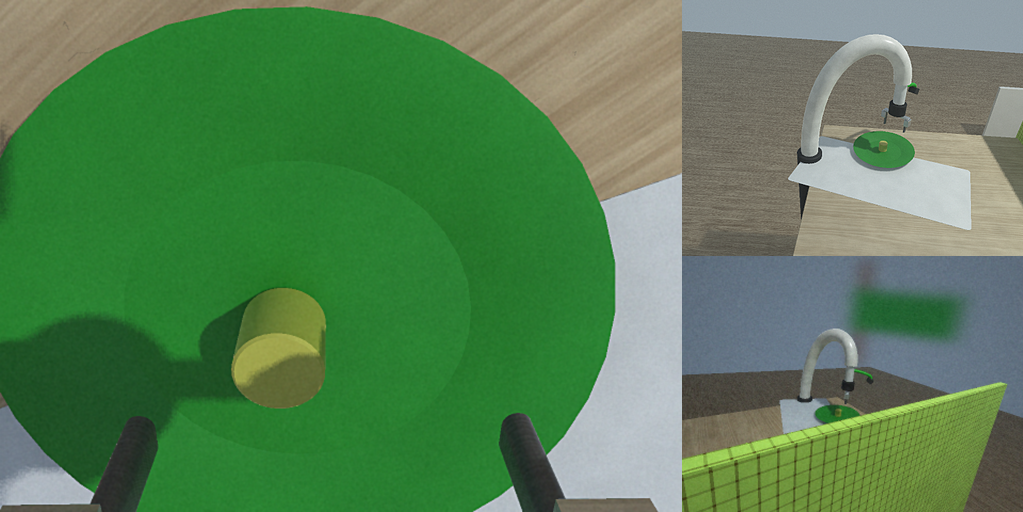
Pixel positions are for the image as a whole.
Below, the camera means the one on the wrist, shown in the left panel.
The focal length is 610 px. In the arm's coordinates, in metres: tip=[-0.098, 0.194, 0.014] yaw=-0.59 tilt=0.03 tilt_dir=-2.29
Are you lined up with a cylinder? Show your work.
Cylinder: at (280, 349)
Where the gripper would land: (329, 248)
Gap right in the image ≈ -0.016 m
Gap up in the image ≈ -0.021 m
Image right, in the arm's axes = (cos(yaw), sin(yaw)) = (cos(-0.59), sin(-0.59)) = (0.831, -0.556)
Image up, in the arm's axes = (-sin(yaw), cos(yaw)) = (0.556, 0.831)
Move = gap right × image right + gap up × image up = -0.016 × (0.831, -0.556) + (-0.021) × (0.556, 0.831) = (-0.025, -0.009) m
Goal = tip + move = (-0.098, 0.194) + (-0.025, -0.009) = (-0.123, 0.185) m
Distance to move = √((-0.025)² + (-0.009)²) = 0.027 m
Lined up (within 0.02 m)? 0.027 ≥ 0.02, so no
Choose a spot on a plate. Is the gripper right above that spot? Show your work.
Plate: at (319, 205)
Where the gripper would land: (329, 248)
Gap right in the image ≈ -0.003 m
Gap up in the image ≈ 0.017 m
Image right, in the arm's axes = (cos(yaw), sin(yaw)) = (cos(-0.59), sin(-0.59)) = (0.831, -0.556)
Image up, in the arm's axes = (-sin(yaw), cos(yaw)) = (0.556, 0.831)
Move = gap right × image right + gap up × image up = -0.003 × (0.831, -0.556) + 0.017 × (0.556, 0.831) = (0.007, 0.016) m
Goal = tip + move = (-0.098, 0.194) + (0.007, 0.016) = (-0.091, 0.210) m
Distance to move = √(0.007² + 0.016²) = 0.017 m
Lined up (within 0.02 m)? 0.017 < 0.02, so yes
